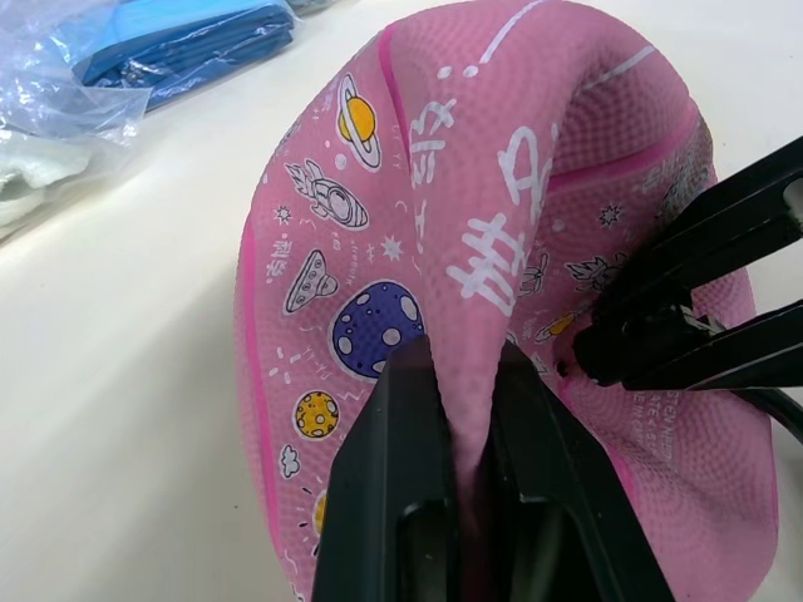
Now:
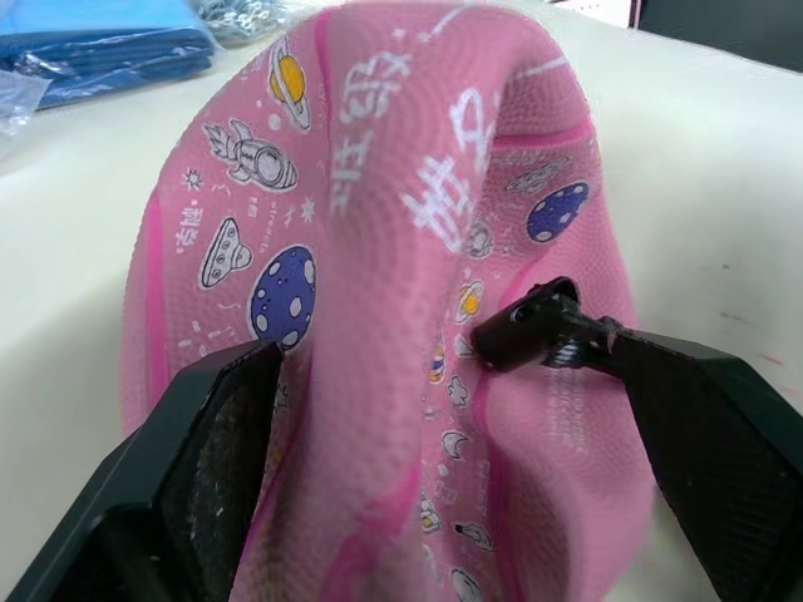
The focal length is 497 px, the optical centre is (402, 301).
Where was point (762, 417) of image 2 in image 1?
on the gripper
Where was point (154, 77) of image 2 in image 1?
[242, 60]
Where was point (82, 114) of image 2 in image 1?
[182, 110]
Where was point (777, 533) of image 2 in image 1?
on the gripper
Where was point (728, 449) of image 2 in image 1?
out of view
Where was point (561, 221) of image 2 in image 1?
moved
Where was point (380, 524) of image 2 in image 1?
moved
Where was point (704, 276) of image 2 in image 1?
out of view
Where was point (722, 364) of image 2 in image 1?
on the gripper
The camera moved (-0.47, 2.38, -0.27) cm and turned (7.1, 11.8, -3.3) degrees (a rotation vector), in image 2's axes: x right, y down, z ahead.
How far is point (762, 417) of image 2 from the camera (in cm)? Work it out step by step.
Same point in image 1: it moves with the camera, so can't triangulate
Depth: about 6.3 cm
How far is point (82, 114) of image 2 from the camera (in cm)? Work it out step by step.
Same point in image 1: (182, 110)
Lens distortion: small
Without the rotation = (182, 110) rotated by (-7.1, -11.8, 3.3) degrees = (70, 144)
Parallax in y = 144 - 114 = 30 px
Pixels from centre = 144 - 301 = -157 px
Depth = (focal length * move down - pixels from centre * move ahead) / parallax = (497 * 2.38 - (-157) * (-0.27)) / 30 = (1182.86 - 42.39) / 30 = 1140.47 / 30 = 38.0 cm
